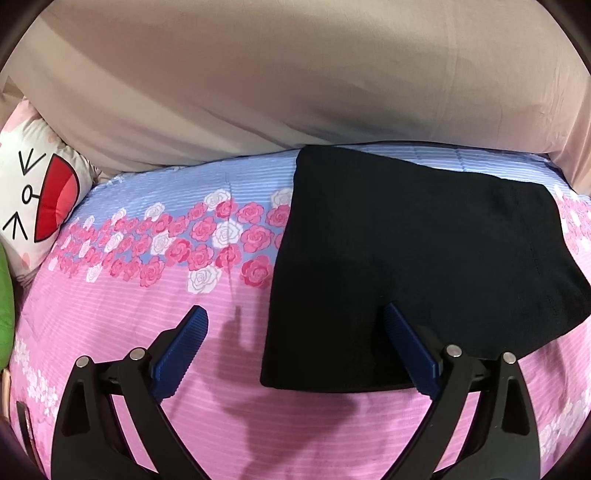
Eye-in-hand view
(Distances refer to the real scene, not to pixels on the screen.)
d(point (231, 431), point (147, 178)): 14.8 inches.
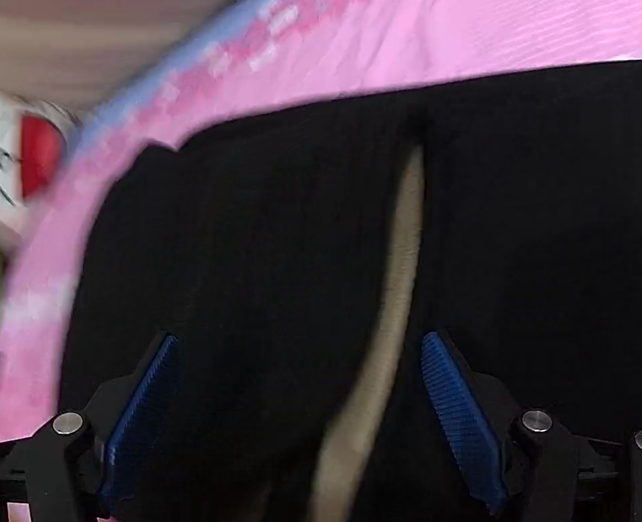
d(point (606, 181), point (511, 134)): 1.8 inches.
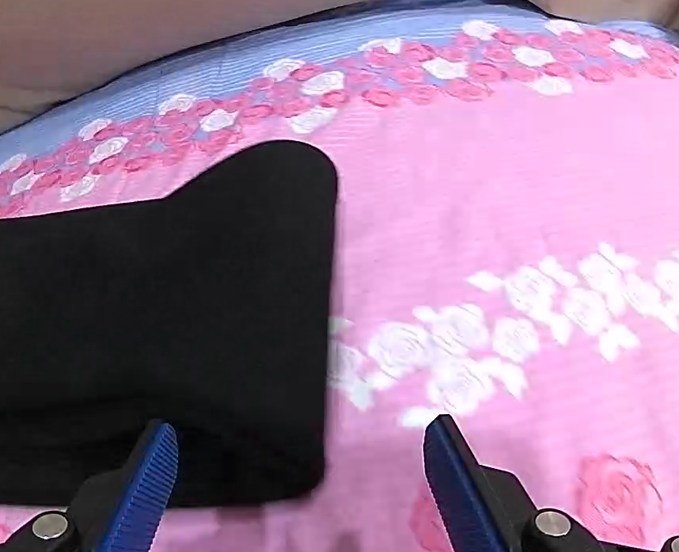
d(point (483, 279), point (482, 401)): 2.4 inches.
